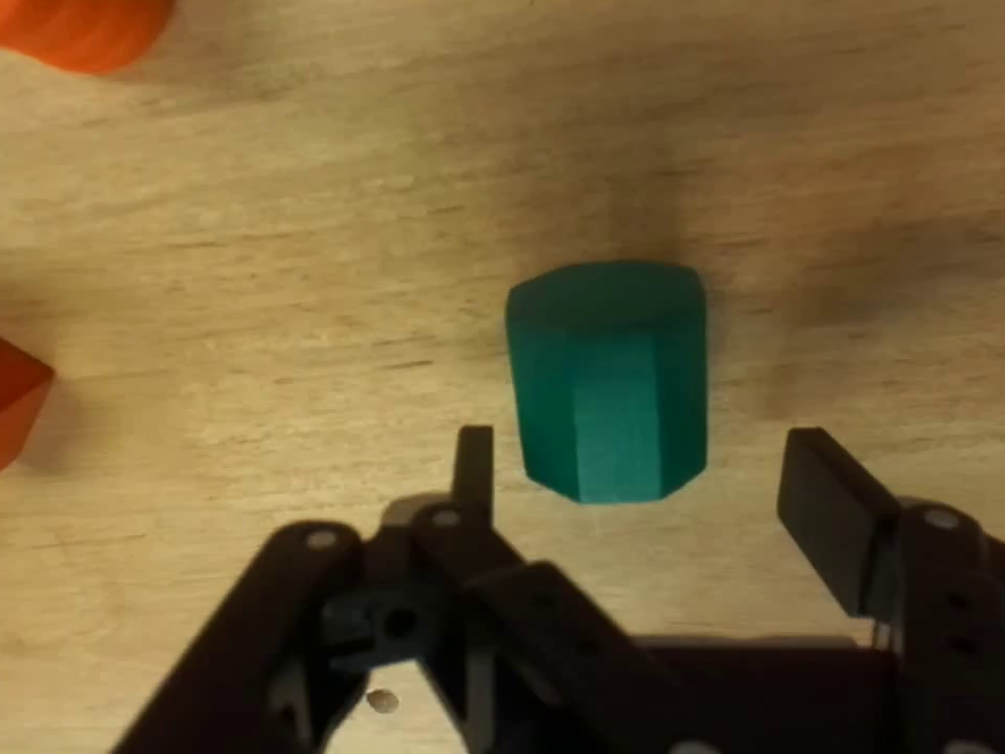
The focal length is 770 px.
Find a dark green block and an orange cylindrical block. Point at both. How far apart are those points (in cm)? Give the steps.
Dark green block: pixel (604, 319), depth ≈ 13.8 cm
Orange cylindrical block: pixel (86, 35), depth ≈ 13.5 cm
Offset in the image plane ≈ 10.3 cm
Depth offset = 13.8 − 13.5 = 0.3 cm
Total distance = √(offset in the image plane² + depth offset²) = √(10.3² + 0.3²) = 10.3 cm
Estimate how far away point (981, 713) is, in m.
0.074
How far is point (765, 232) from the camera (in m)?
0.161
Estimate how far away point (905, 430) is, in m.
0.177
